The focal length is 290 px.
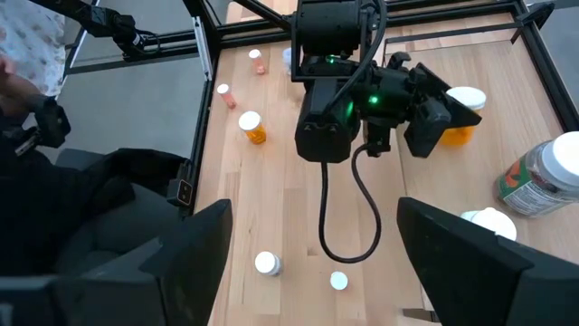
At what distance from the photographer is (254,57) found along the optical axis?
28.12 inches

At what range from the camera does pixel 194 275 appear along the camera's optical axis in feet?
0.249

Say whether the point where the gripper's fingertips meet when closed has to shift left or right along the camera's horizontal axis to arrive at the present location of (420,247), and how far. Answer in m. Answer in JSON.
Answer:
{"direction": "right", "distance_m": 0.030}

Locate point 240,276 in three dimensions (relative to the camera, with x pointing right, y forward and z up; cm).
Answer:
(-9.2, 52.9, -20.4)

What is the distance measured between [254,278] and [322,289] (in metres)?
0.122

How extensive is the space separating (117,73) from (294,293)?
2.239 meters

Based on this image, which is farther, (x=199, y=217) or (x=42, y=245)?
(x=42, y=245)

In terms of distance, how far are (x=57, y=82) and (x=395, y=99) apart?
2677 millimetres

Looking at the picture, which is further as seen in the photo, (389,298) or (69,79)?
(69,79)

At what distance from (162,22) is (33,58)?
0.943 metres

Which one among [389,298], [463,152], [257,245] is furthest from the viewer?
[257,245]

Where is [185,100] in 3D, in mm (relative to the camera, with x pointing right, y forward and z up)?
(-677, 1888, 410)

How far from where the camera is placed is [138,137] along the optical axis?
1.816 meters

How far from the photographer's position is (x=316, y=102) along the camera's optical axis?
30.4cm

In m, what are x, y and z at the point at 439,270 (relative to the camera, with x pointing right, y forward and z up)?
(0.042, 0.082, -0.030)

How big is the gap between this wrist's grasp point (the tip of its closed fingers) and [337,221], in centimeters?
45.1

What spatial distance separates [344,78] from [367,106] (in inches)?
2.20

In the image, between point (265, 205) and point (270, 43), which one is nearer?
point (265, 205)

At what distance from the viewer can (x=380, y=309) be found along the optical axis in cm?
46.9

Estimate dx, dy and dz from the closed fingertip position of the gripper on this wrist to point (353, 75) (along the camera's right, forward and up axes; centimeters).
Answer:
(5.1, 18.2, 10.6)

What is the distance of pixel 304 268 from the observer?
51.7cm

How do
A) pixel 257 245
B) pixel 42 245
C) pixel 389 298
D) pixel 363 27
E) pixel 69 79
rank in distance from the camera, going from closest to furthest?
pixel 363 27 < pixel 389 298 < pixel 257 245 < pixel 42 245 < pixel 69 79

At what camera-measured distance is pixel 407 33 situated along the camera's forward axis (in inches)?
28.21

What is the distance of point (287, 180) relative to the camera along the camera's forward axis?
59.8cm

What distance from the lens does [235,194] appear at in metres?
0.605

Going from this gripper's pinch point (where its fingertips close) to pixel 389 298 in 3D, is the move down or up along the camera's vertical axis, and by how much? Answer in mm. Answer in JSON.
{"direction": "down", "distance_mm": 199}

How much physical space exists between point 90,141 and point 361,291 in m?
1.998
